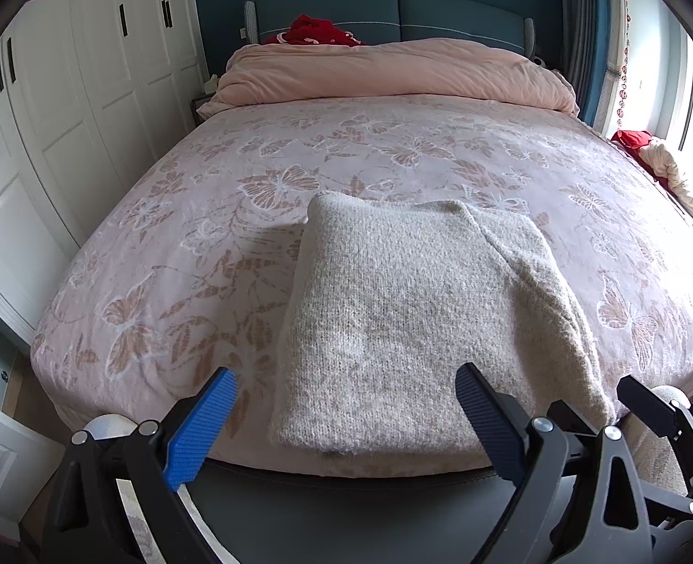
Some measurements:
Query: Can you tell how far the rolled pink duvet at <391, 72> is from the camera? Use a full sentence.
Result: From the lens, the rolled pink duvet at <391, 72> is about 80.7 cm away.
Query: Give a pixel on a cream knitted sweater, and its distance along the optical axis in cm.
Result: <415, 318>, 18.0 cm
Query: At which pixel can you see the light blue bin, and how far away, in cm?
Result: I can't see the light blue bin here.
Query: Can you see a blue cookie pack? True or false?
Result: false
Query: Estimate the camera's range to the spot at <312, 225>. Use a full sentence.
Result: The distance from the camera to the spot at <312, 225> is 24.2 cm.
